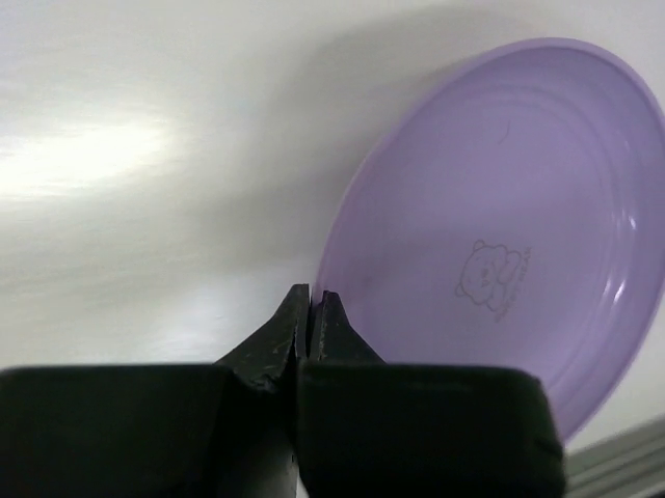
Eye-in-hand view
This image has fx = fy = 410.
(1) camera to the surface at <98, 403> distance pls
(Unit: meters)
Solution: The depth is 0.032 meters.
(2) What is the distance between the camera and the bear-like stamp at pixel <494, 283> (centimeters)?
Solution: 18.5 centimeters, roughly.
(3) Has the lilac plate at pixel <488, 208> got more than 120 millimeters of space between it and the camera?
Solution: yes
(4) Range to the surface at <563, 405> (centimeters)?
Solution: Looks like 21.6 centimeters.
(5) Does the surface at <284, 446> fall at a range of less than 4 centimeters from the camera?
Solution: no
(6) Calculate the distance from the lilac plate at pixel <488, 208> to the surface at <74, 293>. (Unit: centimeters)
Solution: Roughly 17.3 centimeters.
